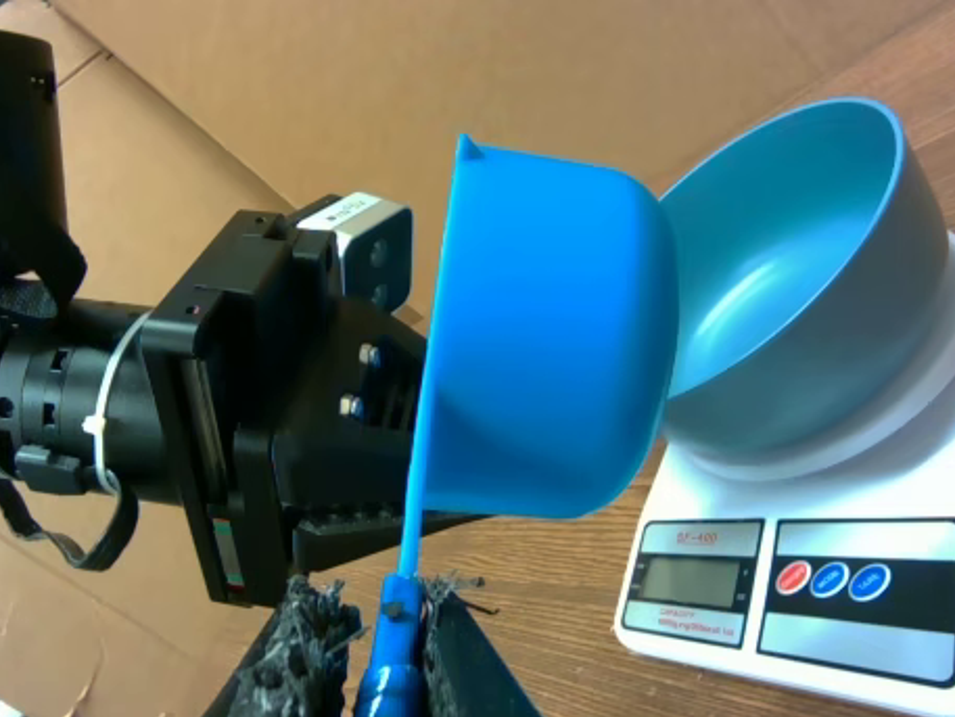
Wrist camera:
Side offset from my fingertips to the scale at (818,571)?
6.5 inches to the right
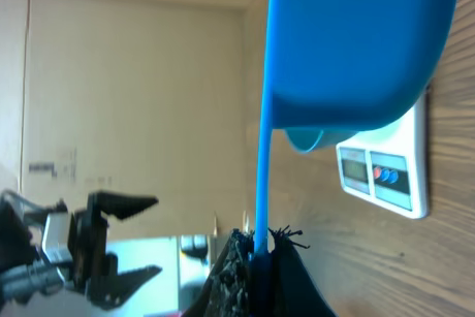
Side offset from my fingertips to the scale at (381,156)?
4.7 inches to the right
